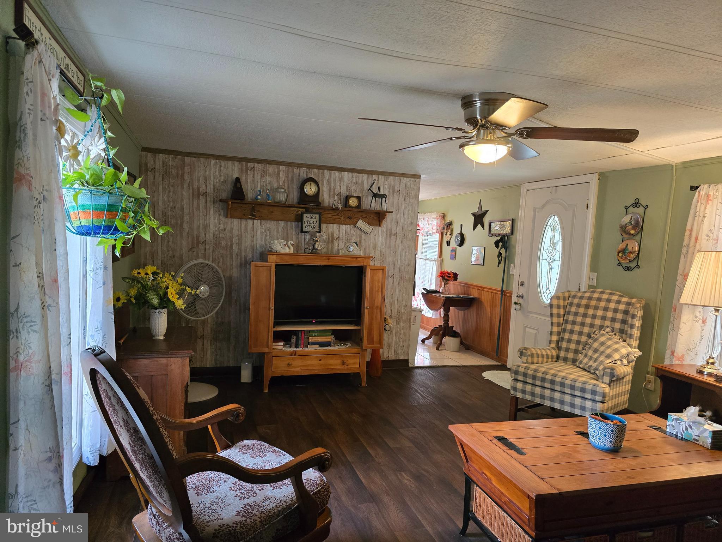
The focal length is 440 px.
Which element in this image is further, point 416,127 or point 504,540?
point 416,127

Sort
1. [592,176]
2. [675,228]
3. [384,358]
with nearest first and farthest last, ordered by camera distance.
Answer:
1. [675,228]
2. [592,176]
3. [384,358]

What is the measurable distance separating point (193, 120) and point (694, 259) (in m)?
3.61

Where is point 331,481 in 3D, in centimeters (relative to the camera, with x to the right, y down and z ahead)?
(-18, 124, 261)

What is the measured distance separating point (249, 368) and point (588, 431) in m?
3.12

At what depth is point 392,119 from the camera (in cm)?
284

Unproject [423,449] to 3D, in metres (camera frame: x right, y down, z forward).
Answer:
(0.44, 1.24, 3.09)

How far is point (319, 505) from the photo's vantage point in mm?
1596

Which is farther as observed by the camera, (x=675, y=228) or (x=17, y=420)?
(x=675, y=228)

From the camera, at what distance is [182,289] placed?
385cm

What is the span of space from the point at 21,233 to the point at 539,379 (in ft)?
11.0

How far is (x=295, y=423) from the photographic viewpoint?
11.1ft

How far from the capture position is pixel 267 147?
391 cm

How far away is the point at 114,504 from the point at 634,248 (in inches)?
167

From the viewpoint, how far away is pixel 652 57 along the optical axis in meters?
1.78

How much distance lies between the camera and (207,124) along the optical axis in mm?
3193

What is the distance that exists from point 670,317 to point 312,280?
3.10 metres

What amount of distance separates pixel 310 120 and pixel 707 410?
3304 mm

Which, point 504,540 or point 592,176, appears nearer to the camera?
point 504,540

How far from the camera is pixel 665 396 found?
3154 mm

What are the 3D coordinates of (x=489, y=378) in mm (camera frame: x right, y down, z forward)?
(1407, 1175, 4863)

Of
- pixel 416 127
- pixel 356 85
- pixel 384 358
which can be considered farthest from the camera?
pixel 384 358

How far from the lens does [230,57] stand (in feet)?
6.57
